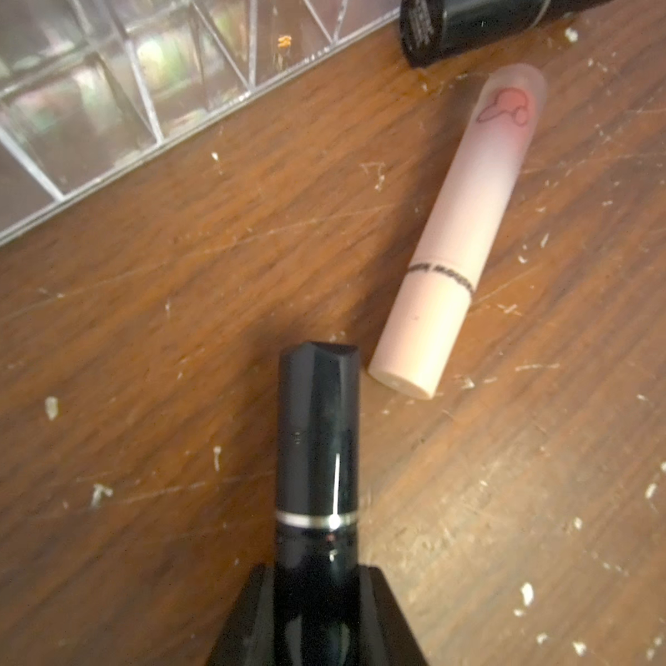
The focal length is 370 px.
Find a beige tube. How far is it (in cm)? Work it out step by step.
Location: (446, 267)
Opposite edges: (430, 215), (493, 239)
Size in the image = sqrt((493 - 430)**2 + (239 - 215)**2) = 67 px
Actual size ~ 1.9 cm
Depth = focal length * actual size / size in the image = 370 * 1.9 / 67 = 10.5 cm
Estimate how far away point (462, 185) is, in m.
0.11
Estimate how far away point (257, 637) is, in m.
0.07
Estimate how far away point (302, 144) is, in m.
0.12
